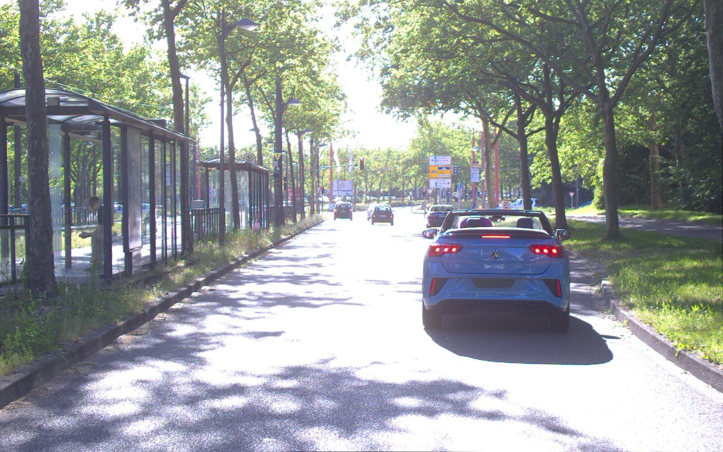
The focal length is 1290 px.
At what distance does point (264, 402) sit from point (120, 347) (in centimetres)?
362

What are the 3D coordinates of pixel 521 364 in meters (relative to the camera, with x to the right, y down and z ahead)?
(1.56, 1.36, 12.38)

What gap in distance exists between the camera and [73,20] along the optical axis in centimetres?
6351

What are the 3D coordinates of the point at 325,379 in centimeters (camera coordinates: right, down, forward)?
(-29, 135, 1113)

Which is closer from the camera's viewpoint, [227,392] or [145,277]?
[227,392]

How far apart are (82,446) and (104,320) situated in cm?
599

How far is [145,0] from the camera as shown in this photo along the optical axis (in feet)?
117

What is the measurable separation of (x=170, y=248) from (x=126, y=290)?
6091mm

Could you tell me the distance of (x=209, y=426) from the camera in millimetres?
8701

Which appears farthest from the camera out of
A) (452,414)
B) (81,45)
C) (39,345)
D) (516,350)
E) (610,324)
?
(81,45)

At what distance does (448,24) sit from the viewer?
1767 inches

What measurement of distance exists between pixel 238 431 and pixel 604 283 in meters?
17.0

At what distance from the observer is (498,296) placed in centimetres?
1450

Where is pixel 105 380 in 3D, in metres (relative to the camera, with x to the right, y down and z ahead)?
(-2.13, 1.33, 10.85)

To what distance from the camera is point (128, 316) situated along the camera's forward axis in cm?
1478

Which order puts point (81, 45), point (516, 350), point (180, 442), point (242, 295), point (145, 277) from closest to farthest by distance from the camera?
point (180, 442) → point (516, 350) → point (145, 277) → point (242, 295) → point (81, 45)

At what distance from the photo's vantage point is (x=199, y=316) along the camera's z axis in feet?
55.2

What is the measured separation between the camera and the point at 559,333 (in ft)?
50.3

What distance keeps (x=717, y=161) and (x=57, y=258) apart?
158 ft

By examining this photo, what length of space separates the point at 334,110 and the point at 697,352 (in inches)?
2523

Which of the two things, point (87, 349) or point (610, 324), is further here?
point (610, 324)

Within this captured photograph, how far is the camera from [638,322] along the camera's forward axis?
16.0m

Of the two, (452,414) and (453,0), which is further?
(453,0)
